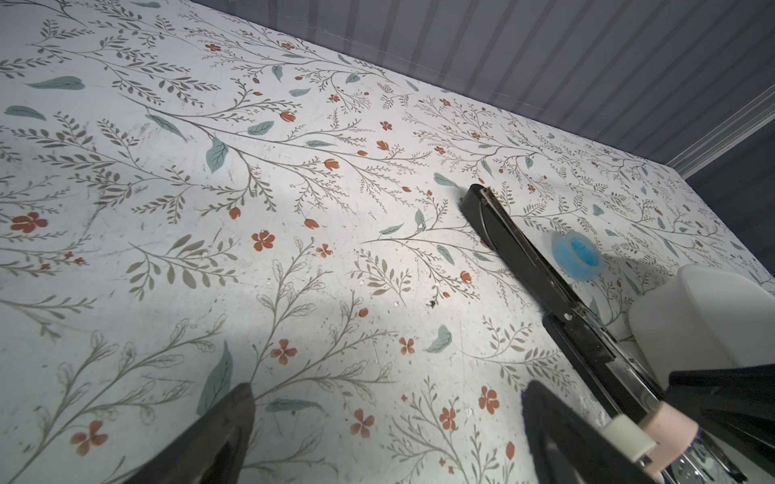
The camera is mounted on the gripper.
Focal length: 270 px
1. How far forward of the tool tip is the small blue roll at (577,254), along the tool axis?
0.19 m
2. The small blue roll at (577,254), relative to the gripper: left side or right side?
right
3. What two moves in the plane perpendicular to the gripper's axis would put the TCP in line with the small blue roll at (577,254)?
0.21 m right, 0.05 m down
